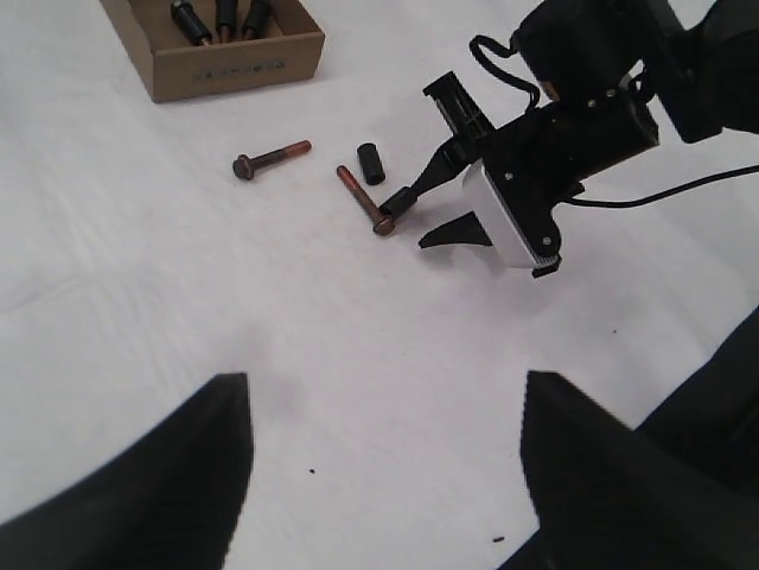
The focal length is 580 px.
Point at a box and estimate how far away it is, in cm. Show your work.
Position in the image: (178, 70)
Endpoints: (127, 51), (321, 51)
Size in pixels = 321 − 127 = 194 px
Physical size ≈ 16.2 cm
Depth = focal length × physical size ÷ size in pixels = 580 × 16.2 ÷ 194 = 48.4 cm
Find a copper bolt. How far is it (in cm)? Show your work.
Position in the image: (383, 226)
Endpoints: (336, 173), (390, 233)
Size in pixels = √((390 − 336)² + (233 − 173)²) = 81 px
Physical size ≈ 7.3 cm
Depth = focal length × physical size ÷ size in pixels = 580 × 7.3 ÷ 81 = 52.3 cm
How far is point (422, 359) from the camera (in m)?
0.453
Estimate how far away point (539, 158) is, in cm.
37.8
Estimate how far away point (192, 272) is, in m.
0.428
